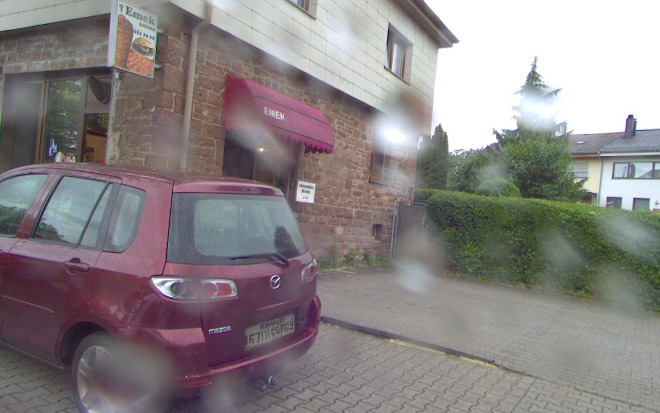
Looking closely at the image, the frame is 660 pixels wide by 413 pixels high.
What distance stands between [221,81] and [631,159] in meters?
38.3

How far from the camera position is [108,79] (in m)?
8.72

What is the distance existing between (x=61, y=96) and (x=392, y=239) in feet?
27.5

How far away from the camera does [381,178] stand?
1407 centimetres

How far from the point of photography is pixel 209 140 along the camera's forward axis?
8.50 meters

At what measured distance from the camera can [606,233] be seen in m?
11.0

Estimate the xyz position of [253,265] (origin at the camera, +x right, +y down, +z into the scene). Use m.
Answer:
(-0.47, 0.36, 3.22)

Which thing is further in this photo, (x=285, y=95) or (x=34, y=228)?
(x=285, y=95)

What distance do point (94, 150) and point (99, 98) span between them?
12.4 feet

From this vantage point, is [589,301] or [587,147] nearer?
[589,301]

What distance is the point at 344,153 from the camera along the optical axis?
12.0 m

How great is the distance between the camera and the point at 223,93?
340 inches

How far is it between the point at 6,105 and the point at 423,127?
1014 cm

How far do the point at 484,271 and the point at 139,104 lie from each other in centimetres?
861

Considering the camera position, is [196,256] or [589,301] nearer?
[196,256]

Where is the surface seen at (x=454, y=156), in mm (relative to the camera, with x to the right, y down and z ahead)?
(13640, -5233, 54752)

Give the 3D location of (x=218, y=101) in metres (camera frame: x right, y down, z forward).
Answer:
(-1.81, -1.66, 8.56)

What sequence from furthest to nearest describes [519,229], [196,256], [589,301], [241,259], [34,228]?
1. [519,229]
2. [589,301]
3. [34,228]
4. [241,259]
5. [196,256]

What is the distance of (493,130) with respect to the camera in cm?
2757

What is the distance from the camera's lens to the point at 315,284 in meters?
3.87

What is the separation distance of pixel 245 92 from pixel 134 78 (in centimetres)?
167

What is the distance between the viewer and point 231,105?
339 inches

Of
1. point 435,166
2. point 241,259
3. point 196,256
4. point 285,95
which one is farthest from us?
point 435,166
